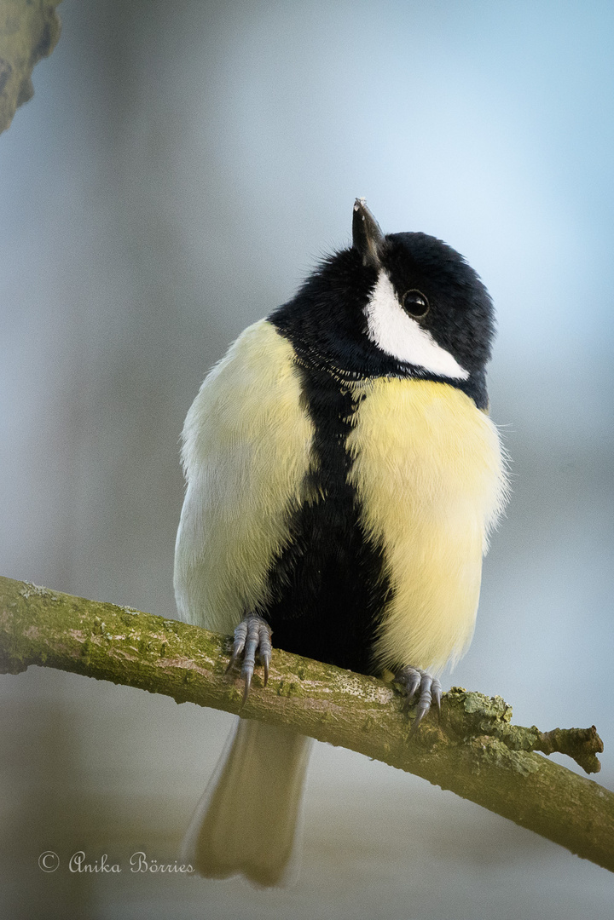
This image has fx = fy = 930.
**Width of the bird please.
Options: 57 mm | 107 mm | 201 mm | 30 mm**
57 mm

